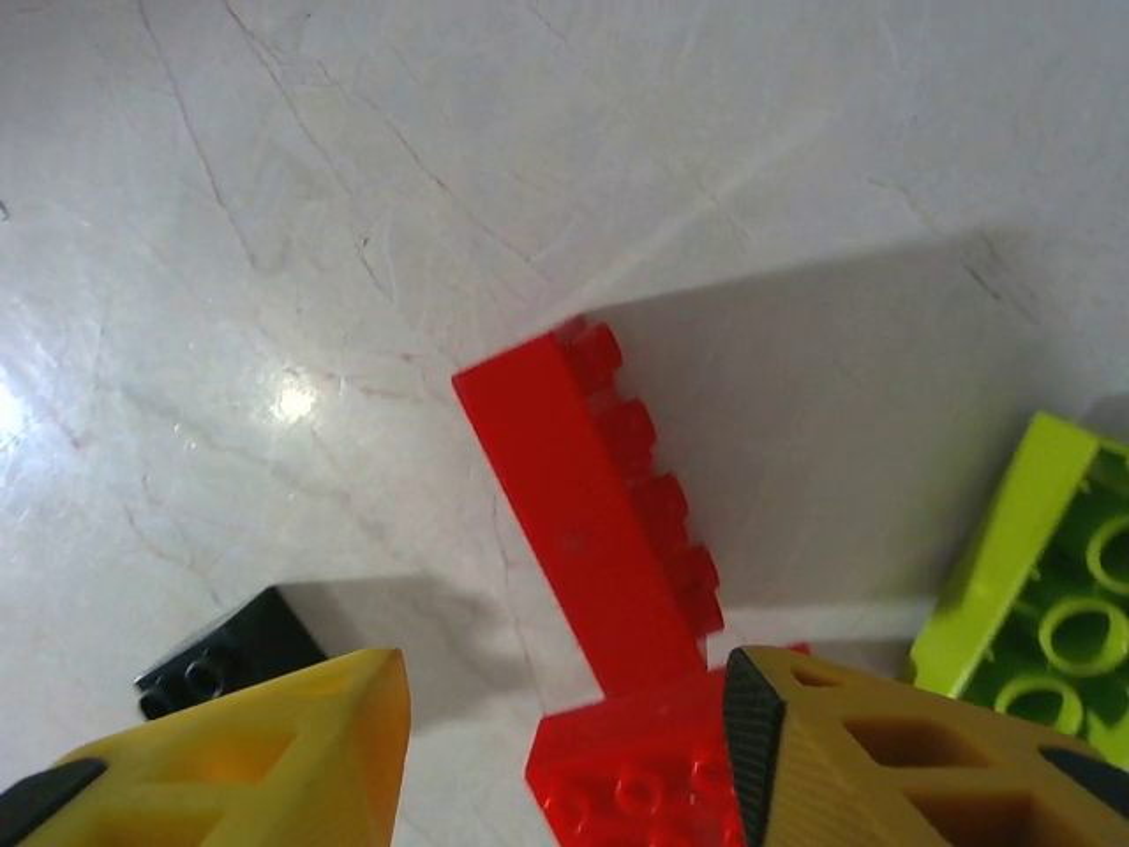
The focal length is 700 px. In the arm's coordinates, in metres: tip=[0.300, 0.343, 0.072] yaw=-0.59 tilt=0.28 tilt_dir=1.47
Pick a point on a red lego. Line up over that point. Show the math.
Red lego: at (583, 512)
Spot straight below the gripper: (586, 602)
Error right in the image ≈ -0.001 m
Error up in the image ≈ 0.016 m
Image right, in the arm's axes = (cos(yaw), sin(yaw)) = (cos(-0.59), sin(-0.59)) = (0.831, -0.556)
Image up, in the arm's axes = (-sin(yaw), cos(yaw)) = (0.556, 0.831)
Move = error right · image right + error up · image up = -0.001 · (0.831, -0.556) + 0.016 · (0.556, 0.831) = (0.008, 0.014) m
Goal = tip + move = (0.300, 0.343) + (0.008, 0.014) = (0.308, 0.357) m
Length of the move = √(0.008² + 0.014²) = 0.016 m
Lined up to begin with (within 0.02 m)? 0.016 < 0.02, so yes
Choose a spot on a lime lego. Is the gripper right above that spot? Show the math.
Lime lego: at (1041, 600)
Spot straight below the gripper: (586, 602)
Error right in the image ≈ 0.075 m
Error up in the image ≈ -0.001 m
Image right, in the arm's axes = (cos(yaw), sin(yaw)) = (cos(-0.59), sin(-0.59)) = (0.831, -0.556)
Image up, in the arm's axes = (-sin(yaw), cos(yaw)) = (0.556, 0.831)
Move = error right · image right + error up · image up = 0.075 · (0.831, -0.556) + (-0.001) · (0.556, 0.831) = (0.062, -0.043) m
Goal = tip + move = (0.300, 0.343) + (0.062, -0.043) = (0.362, 0.300) m
Length of the move = √(0.062² + (-0.043)²) = 0.075 m
Lined up (within 0.02 m)? 0.075 ≥ 0.02, so no
